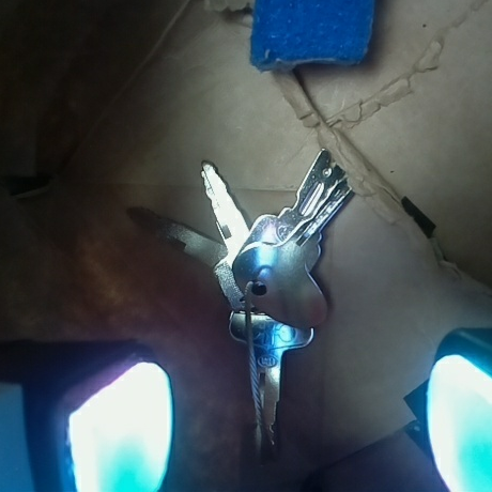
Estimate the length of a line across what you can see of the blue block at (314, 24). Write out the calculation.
True span ≈ 2.9 cm
Opposite edges: (254, 24), (371, 24)
Span in pixels = 371 - 254 = 117 px
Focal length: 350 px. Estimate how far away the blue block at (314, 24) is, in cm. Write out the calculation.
Distance from the camera = focal length · true span / span in pixels = 350 · 2.9 / 117 = 8.7 cm
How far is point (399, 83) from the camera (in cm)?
10.3
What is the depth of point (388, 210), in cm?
10.8
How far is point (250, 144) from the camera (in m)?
0.11
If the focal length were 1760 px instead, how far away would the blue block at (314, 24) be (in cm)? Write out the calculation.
Distance from the camera = focal length · true span / span in pixels = 1760 · 2.9 / 117 = 43.6 cm
